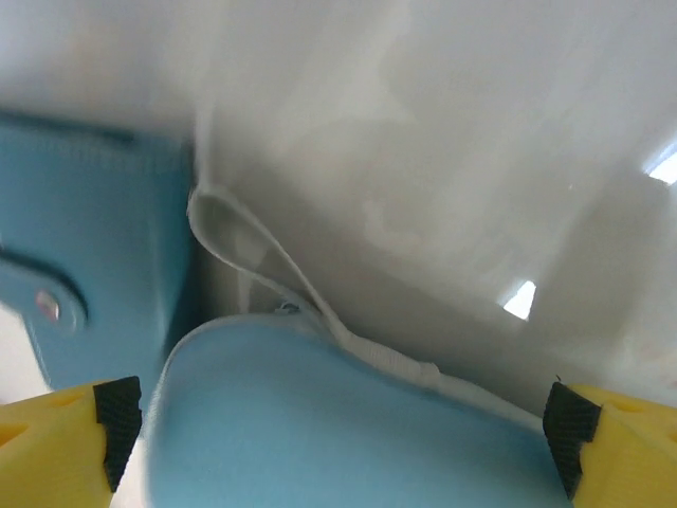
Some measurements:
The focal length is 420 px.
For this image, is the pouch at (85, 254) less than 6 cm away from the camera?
No.

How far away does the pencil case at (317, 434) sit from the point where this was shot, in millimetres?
Approx. 89 mm.

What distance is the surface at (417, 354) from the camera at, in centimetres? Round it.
Approx. 12 cm.

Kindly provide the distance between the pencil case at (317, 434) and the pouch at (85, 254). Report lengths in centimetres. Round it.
Approx. 8 cm.

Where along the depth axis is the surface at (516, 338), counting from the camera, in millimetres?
Approx. 105 mm.

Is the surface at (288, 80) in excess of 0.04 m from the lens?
Yes.

